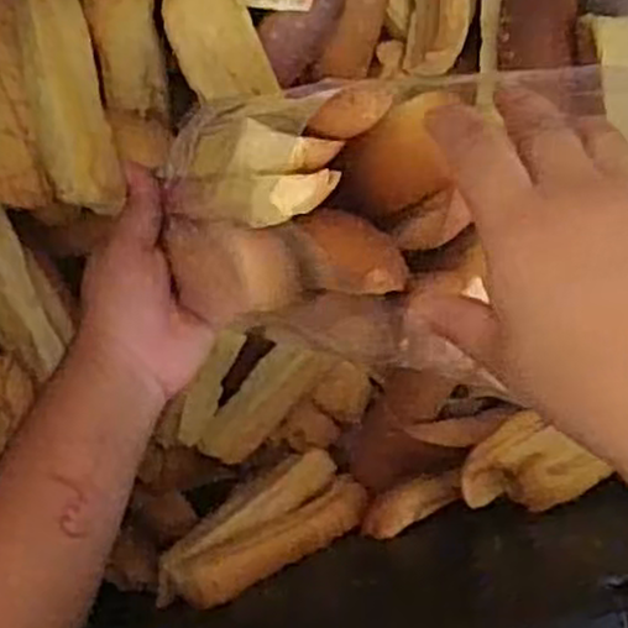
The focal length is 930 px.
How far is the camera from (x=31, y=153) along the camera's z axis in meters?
0.488

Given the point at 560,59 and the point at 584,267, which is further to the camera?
the point at 560,59

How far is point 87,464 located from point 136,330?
0.220 feet

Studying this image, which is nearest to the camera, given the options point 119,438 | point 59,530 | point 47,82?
point 59,530

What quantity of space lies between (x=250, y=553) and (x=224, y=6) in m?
0.307

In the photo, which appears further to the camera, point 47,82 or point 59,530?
point 47,82

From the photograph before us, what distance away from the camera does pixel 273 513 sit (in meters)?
0.560

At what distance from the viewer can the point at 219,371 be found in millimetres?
569

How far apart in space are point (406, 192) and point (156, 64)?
0.247 metres

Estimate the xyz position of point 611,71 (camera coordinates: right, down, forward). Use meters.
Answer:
(0.170, -0.139, 0.518)

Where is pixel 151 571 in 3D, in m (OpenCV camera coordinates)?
(-0.091, 0.144, 0.539)

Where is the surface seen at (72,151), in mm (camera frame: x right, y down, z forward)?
(-130, -88, 500)

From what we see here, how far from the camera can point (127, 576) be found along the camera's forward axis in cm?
52.9

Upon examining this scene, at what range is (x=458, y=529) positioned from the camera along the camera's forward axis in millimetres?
546

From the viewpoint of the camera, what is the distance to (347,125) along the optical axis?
0.349 metres

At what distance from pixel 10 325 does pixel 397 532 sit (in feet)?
0.821

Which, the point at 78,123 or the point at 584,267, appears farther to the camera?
the point at 78,123

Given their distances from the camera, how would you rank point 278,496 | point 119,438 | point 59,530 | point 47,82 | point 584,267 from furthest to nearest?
point 278,496
point 47,82
point 119,438
point 59,530
point 584,267

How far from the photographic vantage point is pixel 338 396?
1.975 ft

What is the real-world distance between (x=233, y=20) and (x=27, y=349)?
0.217m

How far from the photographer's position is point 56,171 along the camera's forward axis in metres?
0.495

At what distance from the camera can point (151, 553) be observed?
54.8cm
